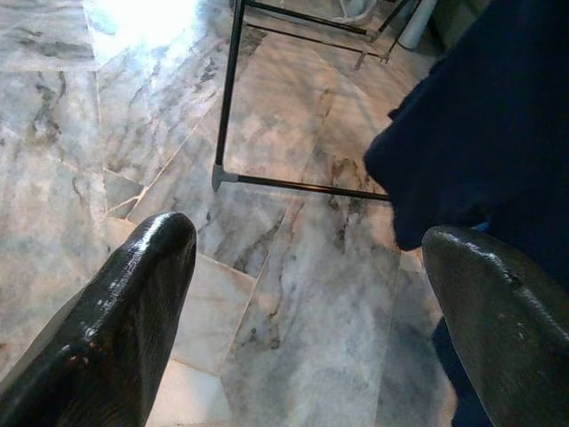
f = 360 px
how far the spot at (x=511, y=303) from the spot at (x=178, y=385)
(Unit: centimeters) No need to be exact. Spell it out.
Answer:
Sixty-six centimetres.
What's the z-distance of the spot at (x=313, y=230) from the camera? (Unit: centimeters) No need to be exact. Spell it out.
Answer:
Eighty-five centimetres.
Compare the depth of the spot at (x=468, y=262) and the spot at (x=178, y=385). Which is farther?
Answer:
The spot at (x=178, y=385).
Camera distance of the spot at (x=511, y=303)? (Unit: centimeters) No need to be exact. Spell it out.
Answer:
Seven centimetres.
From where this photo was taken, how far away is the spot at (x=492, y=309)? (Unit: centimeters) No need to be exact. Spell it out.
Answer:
Seven centimetres.
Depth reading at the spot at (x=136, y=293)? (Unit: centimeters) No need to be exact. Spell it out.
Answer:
Six centimetres.
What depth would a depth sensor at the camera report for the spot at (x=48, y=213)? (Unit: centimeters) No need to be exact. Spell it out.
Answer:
Seventy centimetres.
